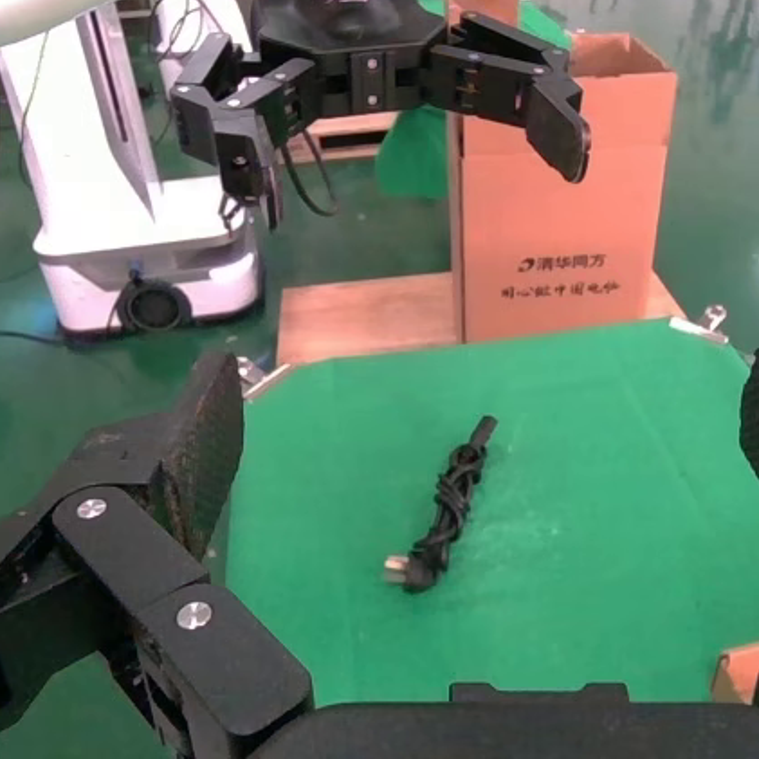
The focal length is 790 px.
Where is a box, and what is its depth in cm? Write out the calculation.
Position in the image: (550, 237)
Edge pixels: (451, 190), (662, 183)
Span in the image = sqrt((662 - 451)**2 + (190 - 183)**2) = 211 px
Actual span ~ 40.4 cm
Distance = focal length * actual span / span in the image = 790 * 40.4 / 211 = 151.3 cm
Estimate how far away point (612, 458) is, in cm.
80.3
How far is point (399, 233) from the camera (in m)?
2.57
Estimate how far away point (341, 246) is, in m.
2.51
